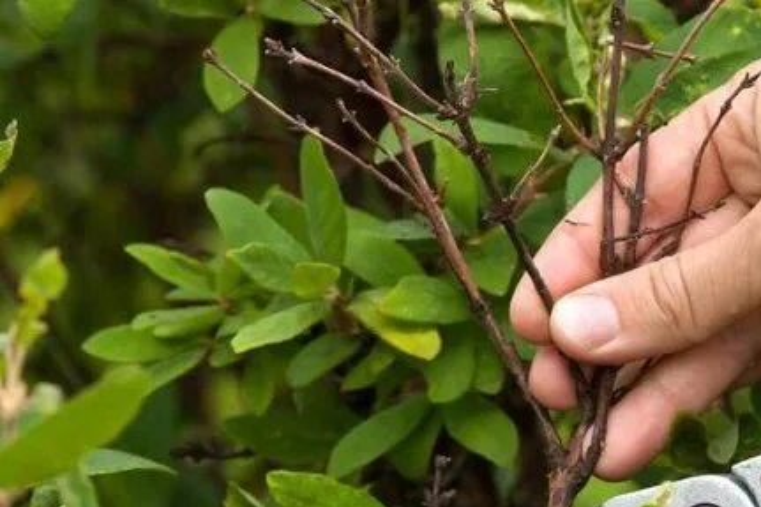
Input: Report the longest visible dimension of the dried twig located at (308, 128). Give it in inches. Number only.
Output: 2.7
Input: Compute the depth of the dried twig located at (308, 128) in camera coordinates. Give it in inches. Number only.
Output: 31.1
